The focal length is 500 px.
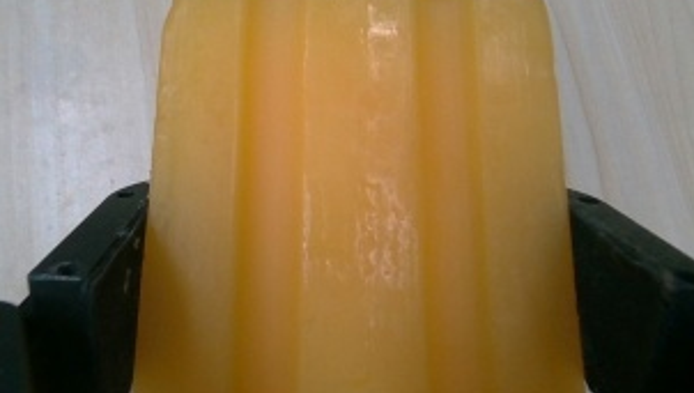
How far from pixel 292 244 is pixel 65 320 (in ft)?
0.107

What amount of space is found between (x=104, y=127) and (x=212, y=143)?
148mm

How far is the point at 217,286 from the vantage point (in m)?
0.076

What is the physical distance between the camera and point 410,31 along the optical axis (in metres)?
0.084

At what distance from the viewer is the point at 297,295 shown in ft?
0.247

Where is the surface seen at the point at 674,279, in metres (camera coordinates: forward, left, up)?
(0.067, -0.041, -0.010)

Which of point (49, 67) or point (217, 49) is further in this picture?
point (49, 67)

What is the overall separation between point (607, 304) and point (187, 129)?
6.9 cm

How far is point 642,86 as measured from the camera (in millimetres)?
231

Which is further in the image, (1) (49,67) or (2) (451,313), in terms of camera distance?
(1) (49,67)

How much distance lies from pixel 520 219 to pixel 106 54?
0.634 ft

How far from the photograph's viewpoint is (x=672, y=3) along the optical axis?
0.788ft

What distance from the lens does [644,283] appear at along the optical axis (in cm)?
7.0

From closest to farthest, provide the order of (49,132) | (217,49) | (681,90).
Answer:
(217,49)
(49,132)
(681,90)

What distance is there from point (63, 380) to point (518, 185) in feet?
0.237

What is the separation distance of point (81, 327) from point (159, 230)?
0.76 inches

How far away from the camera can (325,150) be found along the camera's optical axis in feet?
0.256

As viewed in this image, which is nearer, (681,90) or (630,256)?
(630,256)

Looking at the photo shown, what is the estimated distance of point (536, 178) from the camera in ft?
0.270

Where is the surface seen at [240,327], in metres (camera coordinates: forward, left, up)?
(0.076, 0.016, -0.020)

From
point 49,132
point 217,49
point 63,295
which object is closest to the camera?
point 63,295

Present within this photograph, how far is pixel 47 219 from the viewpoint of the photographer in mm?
192

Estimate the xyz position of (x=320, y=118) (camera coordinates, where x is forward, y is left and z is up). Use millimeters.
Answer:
(79, 4, 12)
